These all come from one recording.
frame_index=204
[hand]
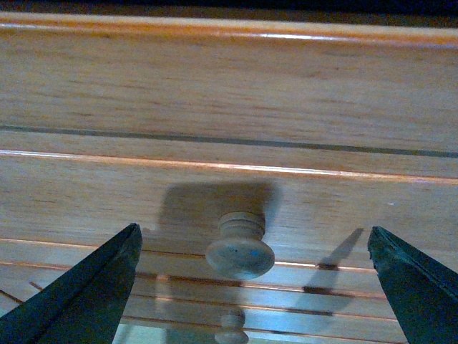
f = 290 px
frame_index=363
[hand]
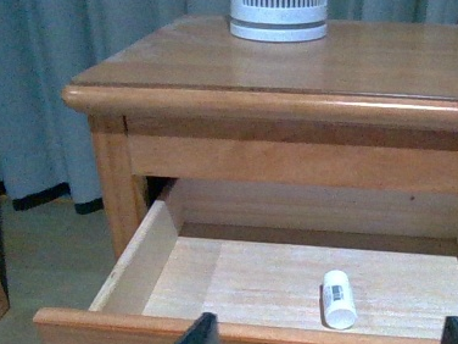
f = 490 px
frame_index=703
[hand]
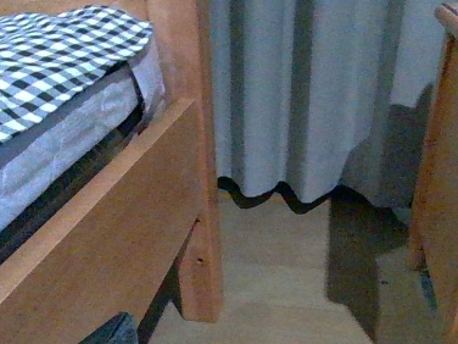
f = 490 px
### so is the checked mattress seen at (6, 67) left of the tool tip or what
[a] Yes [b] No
[a] Yes

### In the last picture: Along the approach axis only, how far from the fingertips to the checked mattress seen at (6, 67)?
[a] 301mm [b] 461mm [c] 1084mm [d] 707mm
[a] 301mm

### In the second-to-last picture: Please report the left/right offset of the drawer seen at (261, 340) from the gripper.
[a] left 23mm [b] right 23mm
[a] left 23mm

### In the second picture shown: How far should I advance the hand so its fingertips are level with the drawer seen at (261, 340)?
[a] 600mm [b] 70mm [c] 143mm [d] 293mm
[c] 143mm

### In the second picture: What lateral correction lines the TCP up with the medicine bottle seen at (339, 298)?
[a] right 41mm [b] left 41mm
[a] right 41mm

